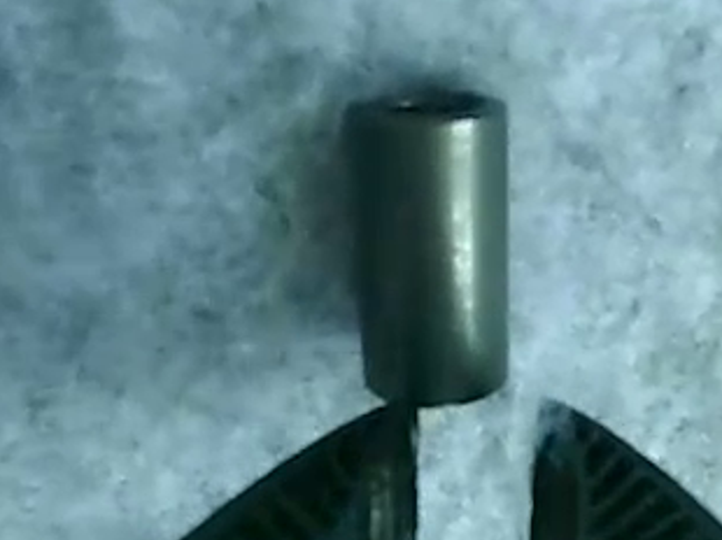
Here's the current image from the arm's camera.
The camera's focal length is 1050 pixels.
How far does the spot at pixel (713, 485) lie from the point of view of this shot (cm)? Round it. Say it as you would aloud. Fifteen centimetres
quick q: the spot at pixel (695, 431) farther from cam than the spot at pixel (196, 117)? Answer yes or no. Yes
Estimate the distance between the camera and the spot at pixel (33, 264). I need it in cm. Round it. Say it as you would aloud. Twelve centimetres
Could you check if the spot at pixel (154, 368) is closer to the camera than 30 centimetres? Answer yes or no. Yes
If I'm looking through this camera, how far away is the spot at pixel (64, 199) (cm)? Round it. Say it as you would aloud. Twelve centimetres
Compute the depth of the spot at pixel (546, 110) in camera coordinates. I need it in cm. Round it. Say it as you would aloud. Thirteen centimetres
